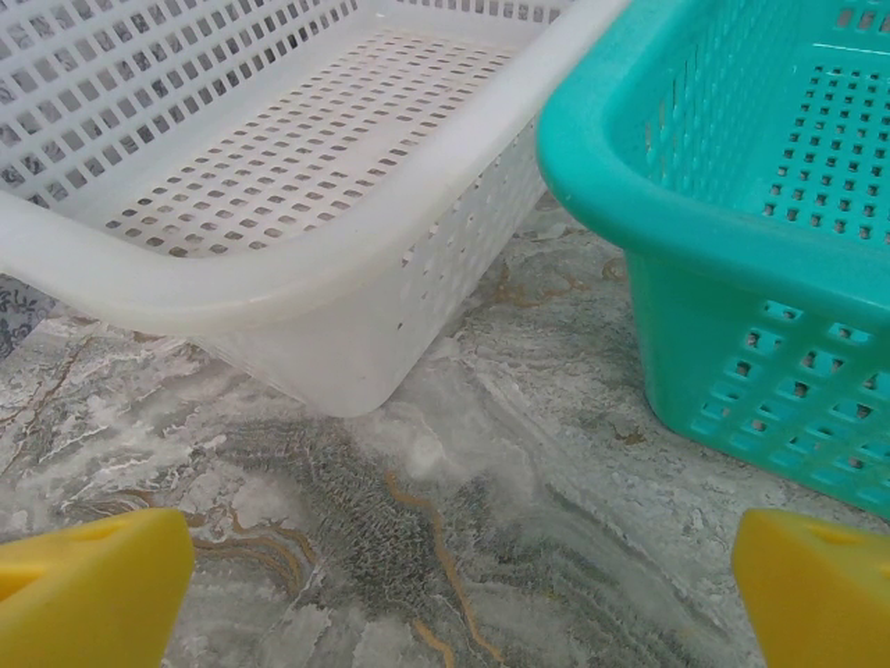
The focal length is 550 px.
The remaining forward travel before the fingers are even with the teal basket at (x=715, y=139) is five inches.
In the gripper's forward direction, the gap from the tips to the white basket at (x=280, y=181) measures eight inches.
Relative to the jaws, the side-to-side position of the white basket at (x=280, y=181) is four inches to the left.
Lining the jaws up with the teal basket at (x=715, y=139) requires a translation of four inches to the right and two inches up.
